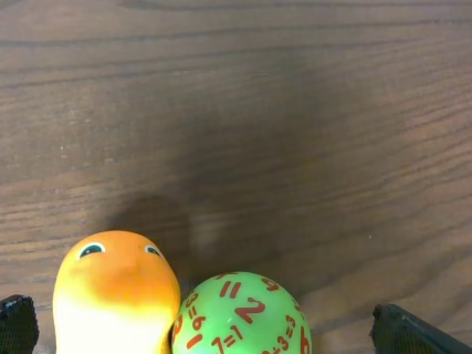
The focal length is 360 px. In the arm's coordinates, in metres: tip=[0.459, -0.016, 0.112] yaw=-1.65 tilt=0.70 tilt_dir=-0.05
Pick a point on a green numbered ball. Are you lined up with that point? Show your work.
Green numbered ball: pixel (242, 349)
Where the gripper would land if it went straight down: (205, 316)
Error right in the image ≈ 0.015 m
Error up in the image ≈ -0.012 m
Image right, in the arm's axes = (cos(yaw), sin(yaw)) = (cos(-1.65), sin(-1.65)) = (-0.079, -0.997)
Image up, in the arm's axes = (-sin(yaw), cos(yaw)) = (0.997, -0.079)
Move = error right * image right + error up * image up = 0.015 * (-0.079, -0.997) + (-0.012) * (0.997, -0.079) = (-0.013, -0.014) m
Goal = tip + move = (0.459, -0.016) + (-0.013, -0.014) = (0.446, -0.030) m
Distance to move = sqrt((-0.013)^2 + (-0.014)^2) = 0.019 m
Lined up (within 0.02 m)? 0.019 < 0.02, so yes
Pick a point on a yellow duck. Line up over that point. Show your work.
Yellow duck: pixel (117, 289)
Where the gripper would land if it went straight down: (205, 316)
Error right in the image ≈ -0.038 m
Error up in the image ≈ 0.012 m
Image right, in the arm's axes = (cos(yaw), sin(yaw)) = (cos(-1.65), sin(-1.65)) = (-0.079, -0.997)
Image up, in the arm's axes = (-sin(yaw), cos(yaw)) = (0.997, -0.079)
Move = error right * image right + error up * image up = -0.038 * (-0.079, -0.997) + 0.012 * (0.997, -0.079) = (0.015, 0.037) m
Goal = tip + move = (0.459, -0.016) + (0.015, 0.037) = (0.474, 0.021) m
Distance to move = sqrt(0.015^2 + 0.037^2) = 0.040 m
Lined up before moving (within 0.02 m)? 0.040 >= 0.02, so no
